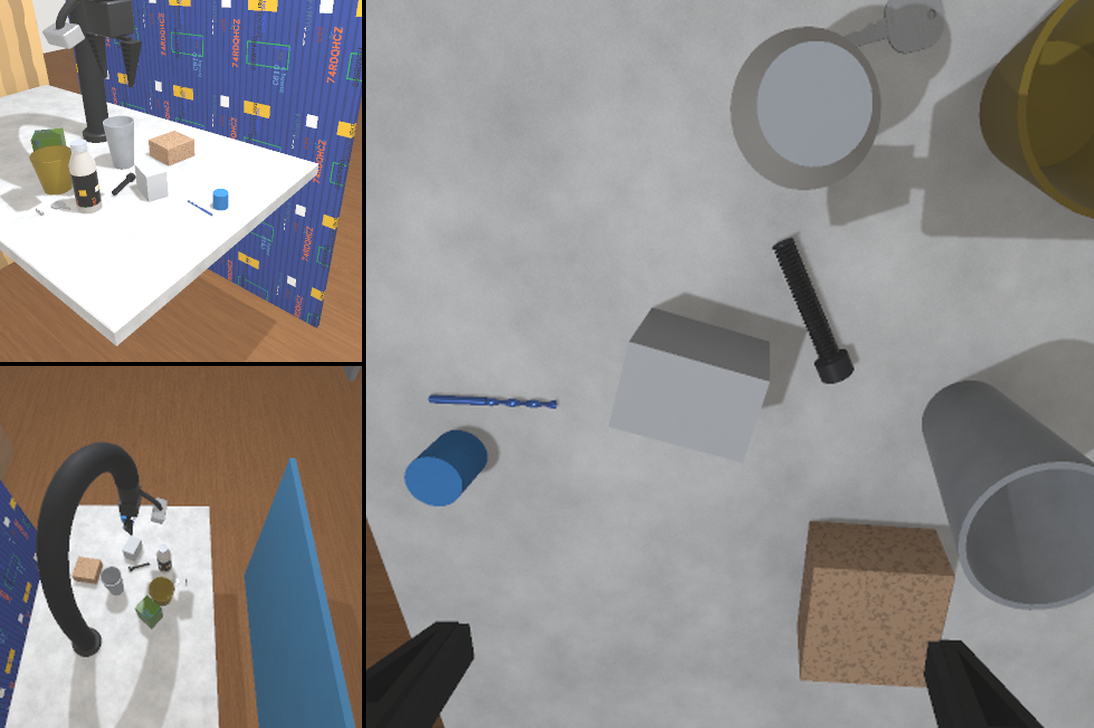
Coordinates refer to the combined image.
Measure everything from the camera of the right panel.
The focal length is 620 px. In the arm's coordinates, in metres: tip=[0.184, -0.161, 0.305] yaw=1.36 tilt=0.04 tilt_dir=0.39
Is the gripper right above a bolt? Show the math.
Bolt: pixel (813, 315)
Where the gripper would land: (746, 296)
Gap right in the image ≈ 0.034 m
Gap up in the image ≈ -0.005 m
Image right, in the arm's axes = (cos(yaw), sin(yaw)) = (cos(1.36), sin(1.36)) = (0.209, 0.978)
Image up, in the arm's axes = (-sin(yaw), cos(yaw)) = (-0.978, 0.209)
Move = gap right * image right + gap up * image up = 0.034 * (0.209, 0.978) + (-0.005) * (-0.978, 0.209) = (0.012, 0.032) m
New position = tip + move = (0.184, -0.161) + (0.012, 0.032) = (0.196, -0.129) m
Length of the move = sqrt(0.012^2 + 0.032^2) = 0.034 m
Lined up (within 0.02 m)? 0.034 >= 0.02, so no
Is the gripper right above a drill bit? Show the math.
Drill bit: pixel (489, 401)
Where the gripper would land: (746, 296)
Gap right in the image ≈ -0.141 m
Gap up in the image ≈ -0.062 m
Image right, in the arm's axes = (cos(yaw), sin(yaw)) = (cos(1.36), sin(1.36)) = (0.209, 0.978)
Image up, in the arm's axes = (-sin(yaw), cos(yaw)) = (-0.978, 0.209)
Move = gap right * image right + gap up * image up = -0.141 * (0.209, 0.978) + (-0.062) * (-0.978, 0.209) = (0.031, -0.151) m
New position = tip + move = (0.184, -0.161) + (0.031, -0.151) = (0.215, -0.312) m
Length of the move = sqrt(0.031^2 + (-0.151)^2) = 0.154 m
Lined up (within 0.02 m)? 0.154 >= 0.02, so no
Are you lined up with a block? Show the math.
Block: pixel (692, 384)
Where the gripper would land: (746, 296)
Gap right in the image ≈ -0.023 m
Gap up in the image ≈ -0.026 m
Image right, in the arm's axes = (cos(yaw), sin(yaw)) = (cos(1.36), sin(1.36)) = (0.209, 0.978)
Image up, in the arm's axes = (-sin(yaw), cos(yaw)) = (-0.978, 0.209)
Move = gap right * image right + gap up * image up = -0.023 * (0.209, 0.978) + (-0.026) * (-0.978, 0.209) = (0.021, -0.028) m
New position = tip + move = (0.184, -0.161) + (0.021, -0.028) = (0.205, -0.189) m
Length of the move = sqrt(0.021^2 + (-0.028)^2) = 0.035 m
Lined up (within 0.02 m)? 0.035 >= 0.02, so no
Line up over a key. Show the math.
Key: pixel (905, 22)
Where the gripper would land: (746, 296)
Gap right in the image ≈ 0.069 m
Gap up in the image ≈ 0.127 m
Image right, in the arm's axes = (cos(yaw), sin(yaw)) = (cos(1.36), sin(1.36)) = (0.209, 0.978)
Image up, in the arm's axes = (-sin(yaw), cos(yaw)) = (-0.978, 0.209)
Move = gap right * image right + gap up * image up = 0.069 * (0.209, 0.978) + 0.127 * (-0.978, 0.209) = (-0.110, 0.094) m
New position = tip + move = (0.184, -0.161) + (-0.110, 0.094) = (0.074, -0.067) m
Length of the move = sqrt((-0.110)^2 + 0.094^2) = 0.145 m
Lined up before the move (within 0.02 m)? 0.145 >= 0.02, so no
